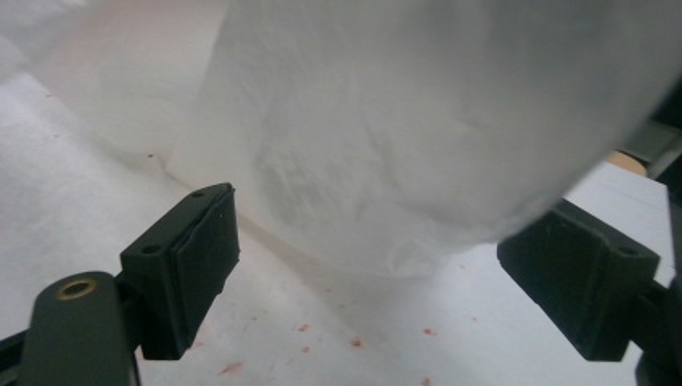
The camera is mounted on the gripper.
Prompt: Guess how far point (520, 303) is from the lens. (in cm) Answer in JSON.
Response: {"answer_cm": 20.4}

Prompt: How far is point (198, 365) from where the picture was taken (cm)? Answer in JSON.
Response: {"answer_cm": 14.9}

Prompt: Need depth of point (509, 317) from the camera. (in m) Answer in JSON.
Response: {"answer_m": 0.195}

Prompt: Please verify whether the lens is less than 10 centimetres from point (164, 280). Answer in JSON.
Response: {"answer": true}

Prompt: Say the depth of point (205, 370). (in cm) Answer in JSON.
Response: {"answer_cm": 14.8}

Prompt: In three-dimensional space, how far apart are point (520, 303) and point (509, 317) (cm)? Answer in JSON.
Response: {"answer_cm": 1.5}

